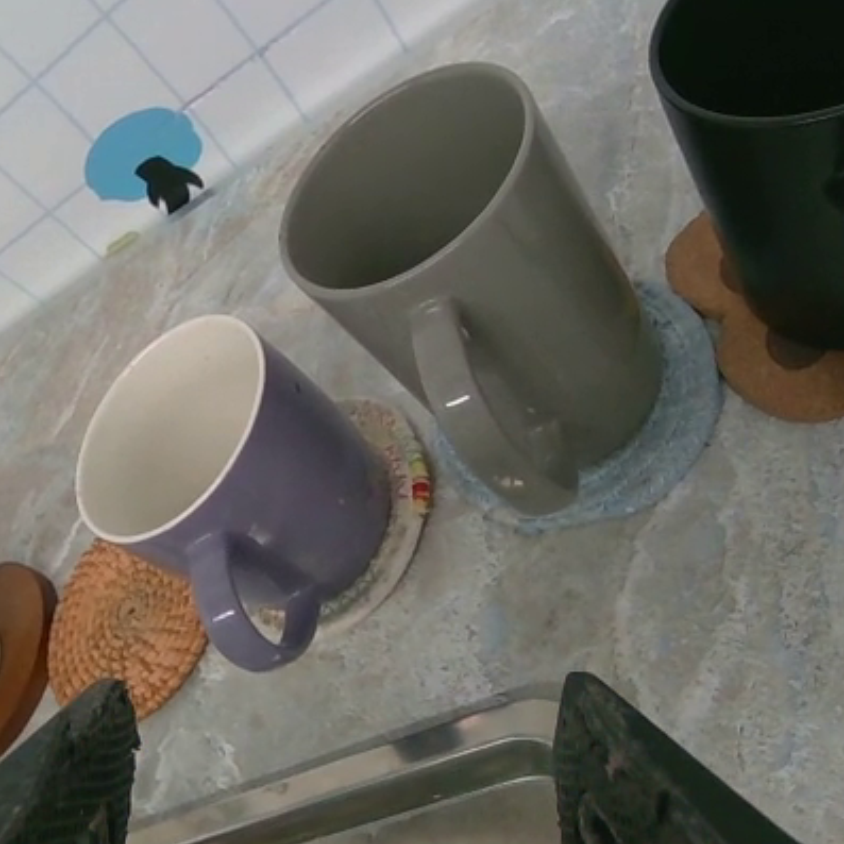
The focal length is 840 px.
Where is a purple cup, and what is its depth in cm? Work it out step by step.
Position in the image: (203, 400)
Edge pixels: (117, 376), (343, 588)
Size in pixels = sqrt((343 - 117)^2 + (588 - 376)^2) = 310 px
Actual size: about 11.5 cm
Distance from the camera = focal length * actual size / size in pixels = 840 * 11.5 / 310 = 31.2 cm
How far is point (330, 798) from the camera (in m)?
0.274
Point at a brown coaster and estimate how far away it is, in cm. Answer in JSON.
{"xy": [794, 383], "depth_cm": 25.3}
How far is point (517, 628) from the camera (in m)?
0.273
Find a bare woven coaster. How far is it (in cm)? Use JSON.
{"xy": [128, 623], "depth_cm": 37.7}
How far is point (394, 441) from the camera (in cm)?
33.5
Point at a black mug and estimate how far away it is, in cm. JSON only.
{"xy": [825, 49], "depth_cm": 23.1}
